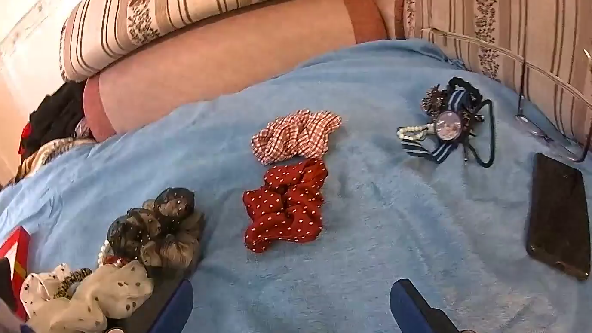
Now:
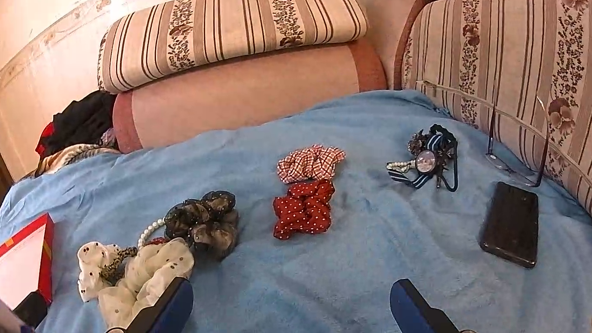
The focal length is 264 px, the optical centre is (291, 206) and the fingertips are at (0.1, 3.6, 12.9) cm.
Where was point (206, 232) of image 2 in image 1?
[156, 251]
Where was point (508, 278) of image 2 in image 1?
[561, 299]
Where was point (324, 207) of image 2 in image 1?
[313, 202]
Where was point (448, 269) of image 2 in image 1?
[492, 296]
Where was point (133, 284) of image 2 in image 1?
[83, 313]
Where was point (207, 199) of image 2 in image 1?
[160, 201]
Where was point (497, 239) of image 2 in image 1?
[545, 241]
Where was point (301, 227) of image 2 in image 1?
[280, 235]
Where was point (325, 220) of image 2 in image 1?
[314, 224]
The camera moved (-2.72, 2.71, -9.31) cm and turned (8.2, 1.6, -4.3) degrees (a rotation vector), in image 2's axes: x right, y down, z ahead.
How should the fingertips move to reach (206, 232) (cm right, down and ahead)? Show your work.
Same point in image 1: (156, 251)
Lens distortion: too large to triangulate
Depth ≈ 27.8 cm
Right of the camera ≈ -9.3 cm
Down from the camera ≈ 2.8 cm
From the fingertips = (right, down, depth) - fingertips = (-9.3, 2.8, 27.8) - (0.1, 3.6, 12.9) = (-9.4, -0.8, 14.9) cm
If I closed now, would that point be between the fingertips? no
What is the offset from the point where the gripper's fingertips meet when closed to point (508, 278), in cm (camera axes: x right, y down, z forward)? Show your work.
Same point in image 1: (561, 299)
Lens distortion: too large to triangulate
Depth ≈ 19.9 cm
Right of the camera ≈ 22.7 cm
Down from the camera ≈ 7.5 cm
From the fingertips = (right, down, depth) - fingertips = (22.7, 7.5, 19.9) - (0.1, 3.6, 12.9) = (22.6, 3.9, 7.0) cm
If I closed now, would that point be between the fingertips? no
